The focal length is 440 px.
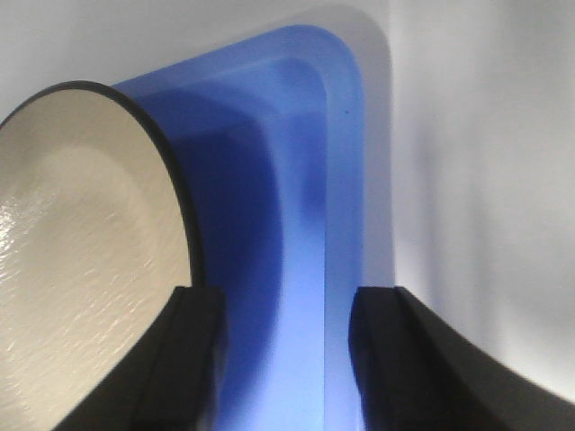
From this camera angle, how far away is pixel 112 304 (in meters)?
0.223

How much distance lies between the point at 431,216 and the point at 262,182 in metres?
0.077

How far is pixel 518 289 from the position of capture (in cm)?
15.8

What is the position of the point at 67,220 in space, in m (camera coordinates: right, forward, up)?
(-0.118, 0.242, -0.003)

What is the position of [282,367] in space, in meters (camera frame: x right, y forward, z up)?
(-0.002, 0.195, -0.066)

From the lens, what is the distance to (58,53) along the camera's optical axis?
0.975ft

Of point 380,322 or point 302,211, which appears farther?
point 302,211

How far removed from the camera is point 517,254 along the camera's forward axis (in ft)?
0.523

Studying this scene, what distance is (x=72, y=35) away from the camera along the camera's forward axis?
0.954 ft

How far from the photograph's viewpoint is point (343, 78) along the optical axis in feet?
0.579

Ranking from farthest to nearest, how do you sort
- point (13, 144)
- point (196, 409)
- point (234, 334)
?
point (13, 144)
point (234, 334)
point (196, 409)

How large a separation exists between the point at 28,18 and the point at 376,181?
11.36 inches

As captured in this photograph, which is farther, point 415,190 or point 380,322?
point 415,190

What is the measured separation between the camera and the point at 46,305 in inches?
9.81

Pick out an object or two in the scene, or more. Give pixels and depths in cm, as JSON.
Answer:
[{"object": "disk", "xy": [81, 251], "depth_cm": 23.8}]

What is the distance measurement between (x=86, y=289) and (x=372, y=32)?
0.624ft

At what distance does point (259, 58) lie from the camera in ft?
0.596

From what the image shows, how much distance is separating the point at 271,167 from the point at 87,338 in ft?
0.423
